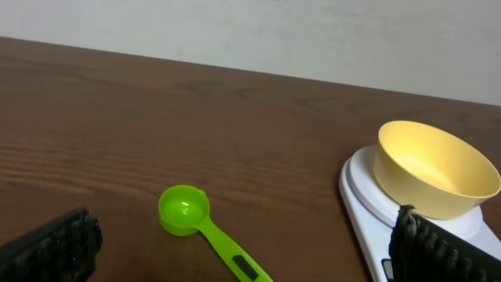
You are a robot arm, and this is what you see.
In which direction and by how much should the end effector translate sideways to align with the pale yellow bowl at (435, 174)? 217mm right
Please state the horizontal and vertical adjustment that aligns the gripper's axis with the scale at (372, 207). 123mm right, 143mm down
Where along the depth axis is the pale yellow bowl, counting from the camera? approximately 360mm
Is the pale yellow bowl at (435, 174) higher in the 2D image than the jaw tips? yes
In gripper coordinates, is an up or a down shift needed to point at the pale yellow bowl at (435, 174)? down
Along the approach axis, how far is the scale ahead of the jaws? approximately 171mm
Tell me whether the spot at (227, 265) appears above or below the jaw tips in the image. below
